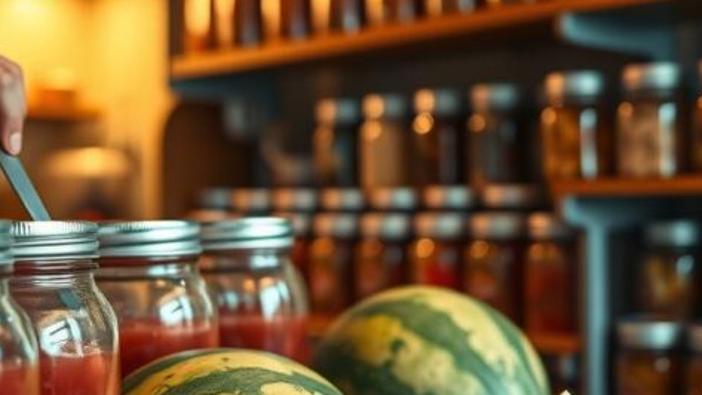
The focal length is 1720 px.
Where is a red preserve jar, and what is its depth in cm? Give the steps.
Position in the image: (156, 290)
Opposite edges: (137, 222), (171, 354)
Size in pixels = sqrt((171 - 137)^2 + (354 - 222)^2) = 136 px
True size: about 8.2 cm
Depth = focal length * true size / size in pixels = 1720 * 8.2 / 136 = 103.7 cm
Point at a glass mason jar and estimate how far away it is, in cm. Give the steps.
Position in the image: (256, 285)
Opposite edges: (230, 222), (290, 358)
Size in pixels = sqrt((290 - 230)^2 + (358 - 222)^2) = 149 px
True size: about 10.1 cm
Depth = focal length * true size / size in pixels = 1720 * 10.1 / 149 = 116.6 cm
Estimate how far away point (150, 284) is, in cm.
103.3
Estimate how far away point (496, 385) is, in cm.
116.1
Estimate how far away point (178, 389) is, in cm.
94.0
